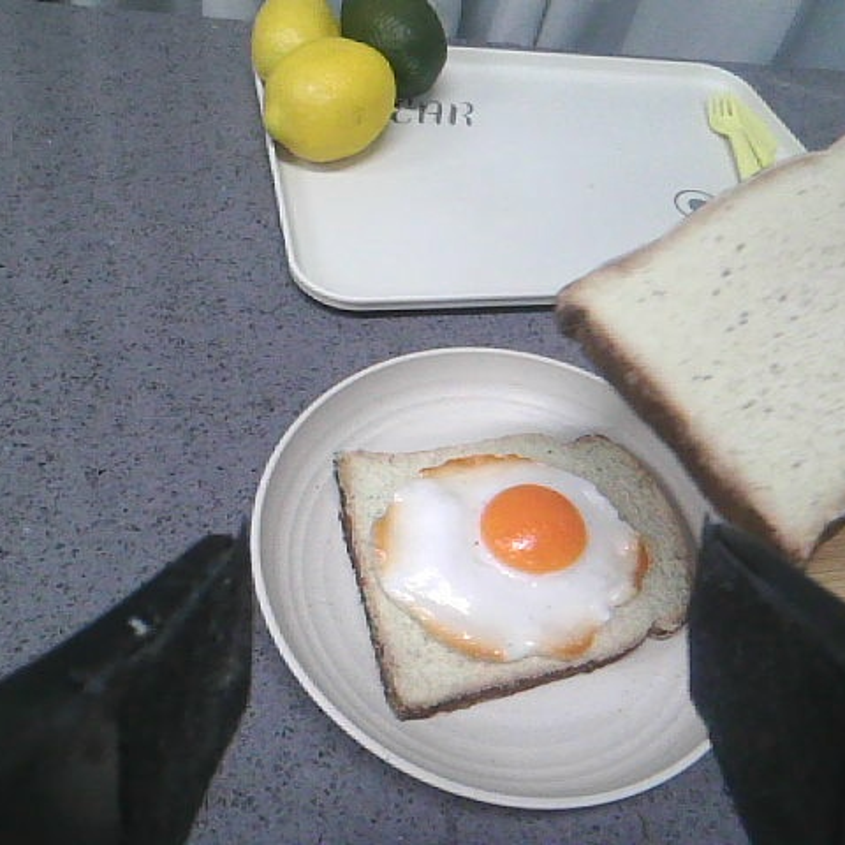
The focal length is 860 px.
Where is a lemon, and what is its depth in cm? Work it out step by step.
Pixel: (331, 88)
Edge pixels: (264, 99), (393, 99)
Span in the image = 393 - 264 = 129 px
Actual span ~ 7.3 cm
Distance = focal length * actual span / span in the image = 860 * 7.3 / 129 = 48.7 cm
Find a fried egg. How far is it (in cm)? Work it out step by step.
Pixel: (504, 550)
Edge pixels: (421, 474), (594, 637)
Span in the image = sqrt((594 - 421)**2 + (637 - 474)**2) = 238 px
Actual span ~ 9.0 cm
Distance = focal length * actual span / span in the image = 860 * 9.0 / 238 = 32.5 cm
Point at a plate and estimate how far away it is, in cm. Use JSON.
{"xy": [594, 738], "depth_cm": 30.8}
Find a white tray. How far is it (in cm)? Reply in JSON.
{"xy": [534, 166], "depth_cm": 55.7}
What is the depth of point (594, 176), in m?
0.563
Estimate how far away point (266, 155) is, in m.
0.509
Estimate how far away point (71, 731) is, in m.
0.070
